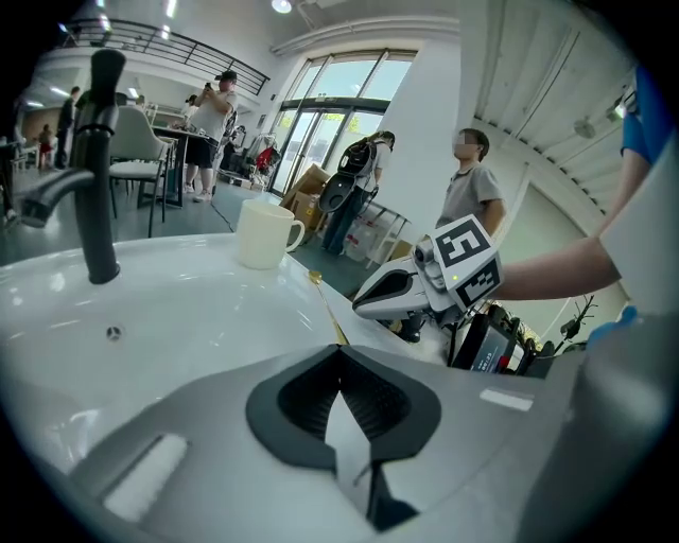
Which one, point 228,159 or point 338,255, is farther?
point 228,159

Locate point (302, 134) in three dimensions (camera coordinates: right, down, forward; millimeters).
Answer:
(-862, -3242, 3208)

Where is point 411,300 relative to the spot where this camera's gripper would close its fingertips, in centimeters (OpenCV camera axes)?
(8.1, -1.1, 7.3)

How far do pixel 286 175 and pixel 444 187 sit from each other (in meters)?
3.506

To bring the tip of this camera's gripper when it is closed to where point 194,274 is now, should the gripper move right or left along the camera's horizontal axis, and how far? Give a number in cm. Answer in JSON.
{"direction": "left", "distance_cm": 20.8}

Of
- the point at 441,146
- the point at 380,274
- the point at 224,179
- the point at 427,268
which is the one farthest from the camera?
the point at 224,179

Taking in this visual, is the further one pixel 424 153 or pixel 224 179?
pixel 224 179

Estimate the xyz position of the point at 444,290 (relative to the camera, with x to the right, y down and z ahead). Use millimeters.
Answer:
(123, 28, 165)

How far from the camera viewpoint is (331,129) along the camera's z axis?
9.372 ft

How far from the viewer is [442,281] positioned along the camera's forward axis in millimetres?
165

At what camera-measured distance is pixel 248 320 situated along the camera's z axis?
0.174m

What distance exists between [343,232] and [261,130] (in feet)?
14.382

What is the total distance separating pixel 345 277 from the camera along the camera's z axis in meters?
1.592

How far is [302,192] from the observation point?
2.336m

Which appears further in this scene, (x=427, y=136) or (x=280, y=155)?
(x=280, y=155)

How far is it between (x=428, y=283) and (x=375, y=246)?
2.006 m

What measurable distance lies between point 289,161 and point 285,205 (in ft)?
6.812

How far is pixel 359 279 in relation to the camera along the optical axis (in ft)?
5.547

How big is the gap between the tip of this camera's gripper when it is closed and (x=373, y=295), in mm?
133

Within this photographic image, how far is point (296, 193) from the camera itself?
226.9 cm

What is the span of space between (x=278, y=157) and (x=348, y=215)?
10.343 ft

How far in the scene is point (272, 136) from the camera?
10.411ft

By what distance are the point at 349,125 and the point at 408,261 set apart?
3.768m

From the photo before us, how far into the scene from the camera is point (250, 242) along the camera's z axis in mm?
218

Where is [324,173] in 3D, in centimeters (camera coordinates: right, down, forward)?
(-21.9, -145.3, 228.5)

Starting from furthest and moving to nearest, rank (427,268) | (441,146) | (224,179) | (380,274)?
(224,179) > (441,146) > (380,274) > (427,268)
